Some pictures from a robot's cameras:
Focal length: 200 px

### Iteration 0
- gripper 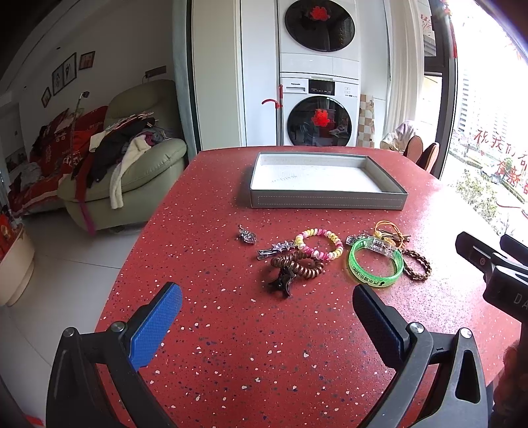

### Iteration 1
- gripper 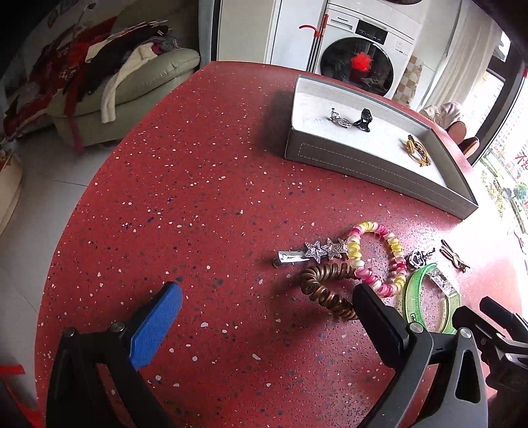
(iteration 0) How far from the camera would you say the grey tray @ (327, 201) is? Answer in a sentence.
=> The photo places the grey tray @ (327, 201) at a depth of 324 mm.
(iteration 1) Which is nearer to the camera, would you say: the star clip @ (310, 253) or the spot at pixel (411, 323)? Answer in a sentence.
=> Of the star clip @ (310, 253) and the spot at pixel (411, 323), nearest the camera position is the spot at pixel (411, 323).
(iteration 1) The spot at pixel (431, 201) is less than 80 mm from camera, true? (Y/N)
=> N
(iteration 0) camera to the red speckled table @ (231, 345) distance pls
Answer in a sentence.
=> Measured from the camera, the red speckled table @ (231, 345) is 162 mm away.
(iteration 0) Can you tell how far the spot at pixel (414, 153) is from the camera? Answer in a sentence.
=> The spot at pixel (414, 153) is at a depth of 878 mm.
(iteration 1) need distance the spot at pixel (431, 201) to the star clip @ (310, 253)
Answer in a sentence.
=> The straight-line distance between the spot at pixel (431, 201) and the star clip @ (310, 253) is 190 mm.
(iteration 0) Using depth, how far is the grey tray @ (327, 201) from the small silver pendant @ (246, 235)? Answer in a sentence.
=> The grey tray @ (327, 201) and the small silver pendant @ (246, 235) are 144 mm apart.
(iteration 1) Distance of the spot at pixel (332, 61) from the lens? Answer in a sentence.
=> The range from the camera to the spot at pixel (332, 61) is 905 mm.
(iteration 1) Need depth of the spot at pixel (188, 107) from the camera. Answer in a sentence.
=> The spot at pixel (188, 107) appears at a camera distance of 241 mm.
